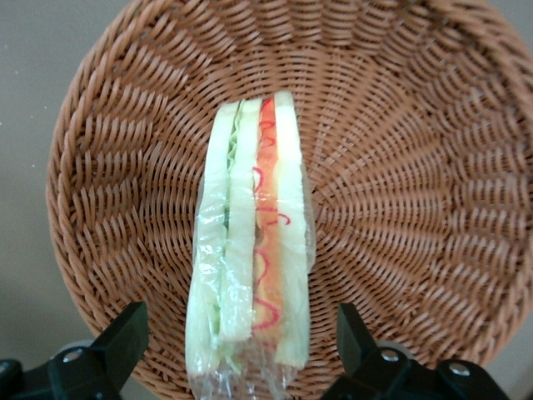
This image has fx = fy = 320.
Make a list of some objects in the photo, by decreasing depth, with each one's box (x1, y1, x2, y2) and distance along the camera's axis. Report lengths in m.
- brown wicker basket: [47, 0, 533, 398], 0.212 m
- wrapped sandwich: [186, 92, 315, 399], 0.124 m

